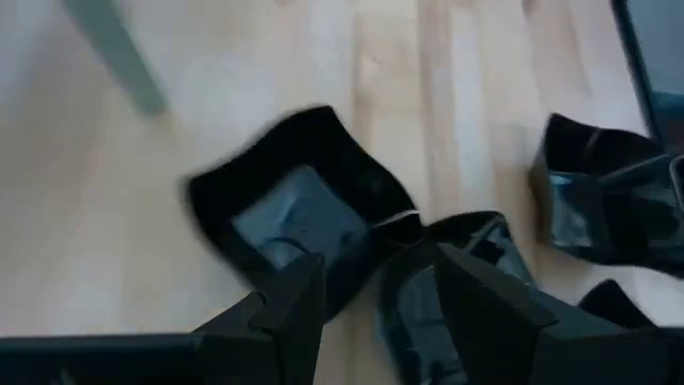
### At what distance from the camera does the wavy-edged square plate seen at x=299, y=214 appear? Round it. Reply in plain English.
About 8 inches from the camera.

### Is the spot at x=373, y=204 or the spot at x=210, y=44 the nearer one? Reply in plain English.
The spot at x=373, y=204.

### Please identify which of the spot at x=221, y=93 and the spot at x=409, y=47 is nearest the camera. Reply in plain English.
The spot at x=221, y=93, it seems.

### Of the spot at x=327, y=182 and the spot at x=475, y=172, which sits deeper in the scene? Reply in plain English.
The spot at x=475, y=172, I'd say.

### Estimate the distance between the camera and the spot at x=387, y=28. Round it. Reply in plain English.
Somewhere near 10 inches.

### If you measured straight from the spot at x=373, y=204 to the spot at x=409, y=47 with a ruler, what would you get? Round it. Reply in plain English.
Somewhere around 5 inches.

